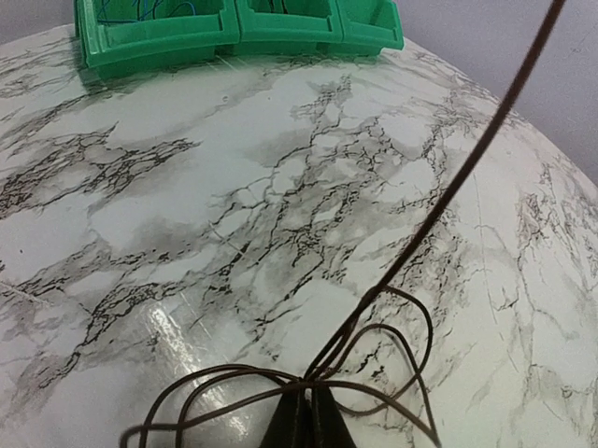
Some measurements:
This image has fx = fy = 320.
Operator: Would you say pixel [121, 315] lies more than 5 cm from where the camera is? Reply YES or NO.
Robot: YES
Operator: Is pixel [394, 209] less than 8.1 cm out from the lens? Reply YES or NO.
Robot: NO
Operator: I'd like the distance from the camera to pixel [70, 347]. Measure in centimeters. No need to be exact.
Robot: 9 cm
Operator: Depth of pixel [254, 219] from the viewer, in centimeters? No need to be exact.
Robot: 14 cm
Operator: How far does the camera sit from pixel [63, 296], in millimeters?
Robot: 96 mm
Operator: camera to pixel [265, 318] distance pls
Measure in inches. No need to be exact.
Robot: 5 in
